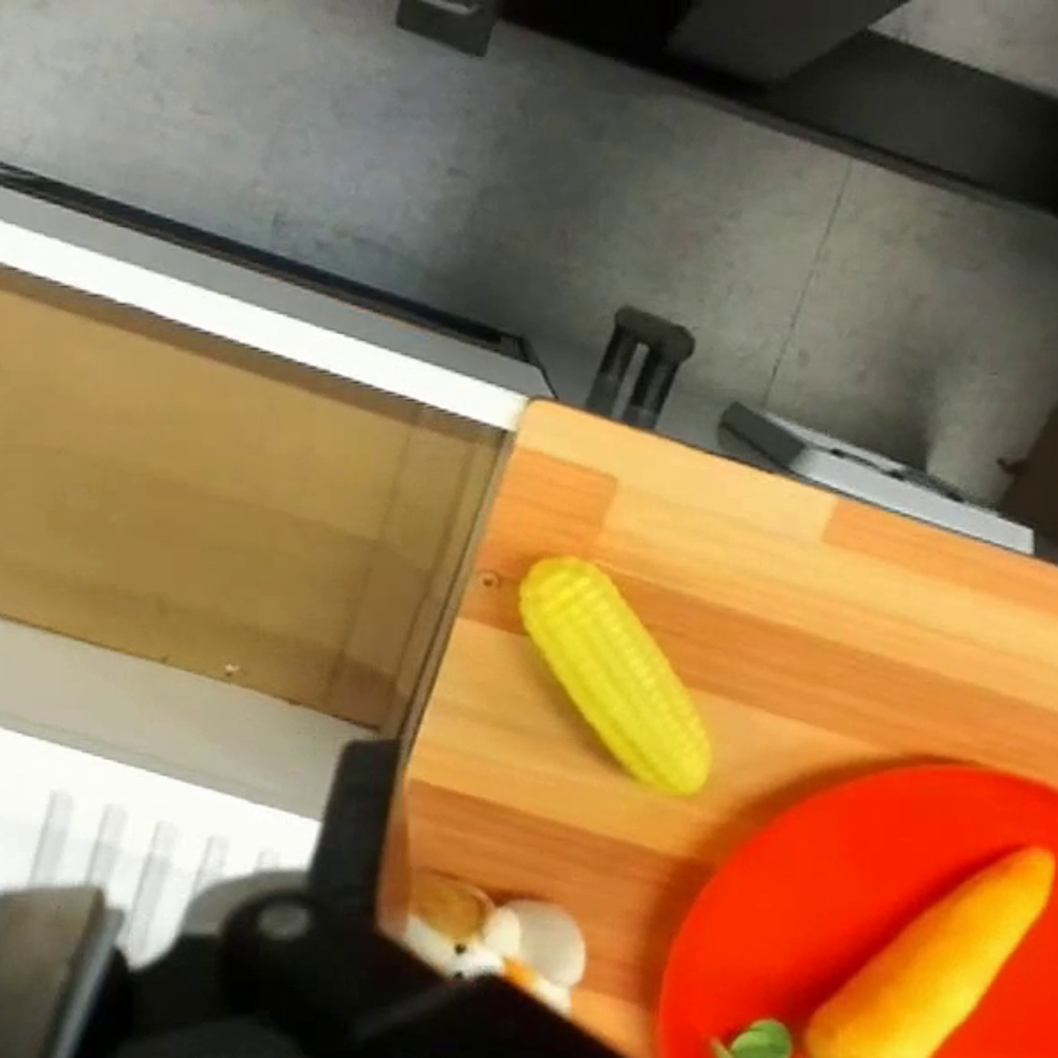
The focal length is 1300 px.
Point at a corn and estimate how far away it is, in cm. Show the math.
Position in the image: (616, 677)
Opposite edges: (574, 708), (659, 647)
Span in pixels = √((659 − 574)² + (708 − 647)²) = 105 px
Physical span ≈ 3.4 cm
Distance from the camera = focal length × physical span / span in pixels = 1300 × 3.4 / 105 = 42.1 cm
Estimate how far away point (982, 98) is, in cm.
90.9
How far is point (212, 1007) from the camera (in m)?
0.111
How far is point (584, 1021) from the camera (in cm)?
47.9
